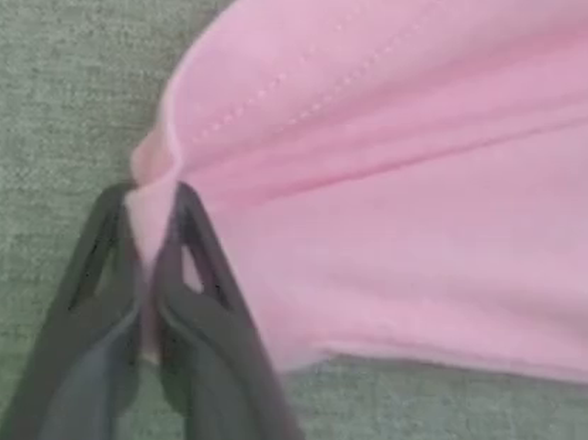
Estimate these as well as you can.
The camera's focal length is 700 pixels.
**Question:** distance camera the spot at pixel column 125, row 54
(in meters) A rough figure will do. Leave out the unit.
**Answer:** 0.11

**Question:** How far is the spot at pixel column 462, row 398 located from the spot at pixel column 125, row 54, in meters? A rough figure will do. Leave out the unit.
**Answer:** 0.07

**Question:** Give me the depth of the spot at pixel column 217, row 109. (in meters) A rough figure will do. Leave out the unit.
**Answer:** 0.11

